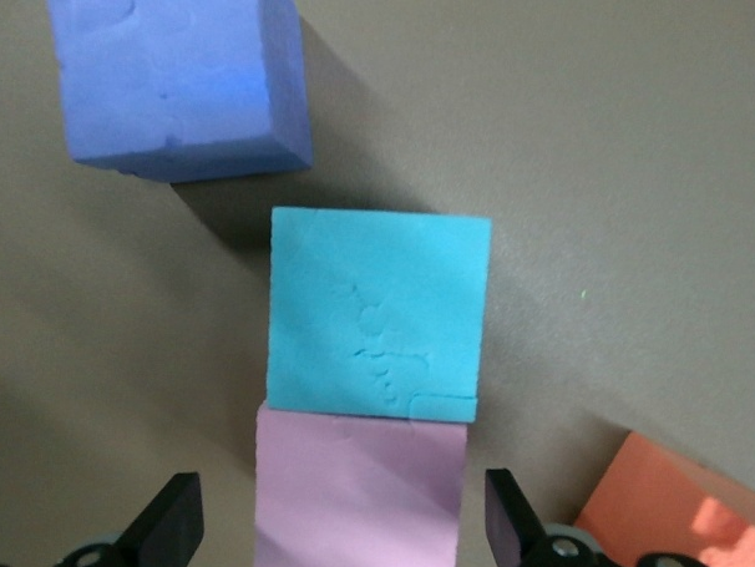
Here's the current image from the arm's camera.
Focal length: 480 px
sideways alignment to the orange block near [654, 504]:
Right 4.1 inches.
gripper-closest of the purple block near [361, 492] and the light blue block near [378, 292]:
The purple block.
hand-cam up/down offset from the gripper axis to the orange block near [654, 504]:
Down 0.3 inches.
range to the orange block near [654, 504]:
6.4 inches.
